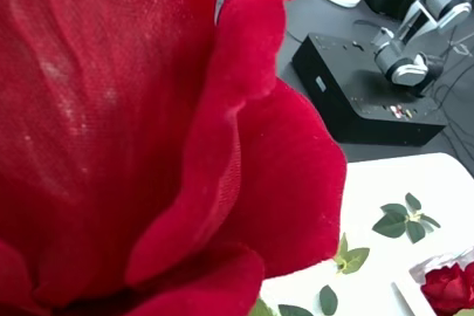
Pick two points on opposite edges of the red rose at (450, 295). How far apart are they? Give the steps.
Real span ≈ 6.2 cm
Opposite edges: (438, 270), (458, 311)
Apparent span = sqrt((458 - 438)^2 + (311 - 270)^2) = 46 px
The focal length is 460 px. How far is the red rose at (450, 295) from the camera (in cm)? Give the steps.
Depth = focal length * real span / apparent span = 460 * 6.2 / 46 = 62.0 cm
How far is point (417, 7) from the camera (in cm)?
208.9
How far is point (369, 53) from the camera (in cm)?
247.7
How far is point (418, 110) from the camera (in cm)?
230.8
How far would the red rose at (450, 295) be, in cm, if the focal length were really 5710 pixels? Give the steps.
Depth = focal length * real span / apparent span = 5710 * 6.2 / 46 = 769.6 cm
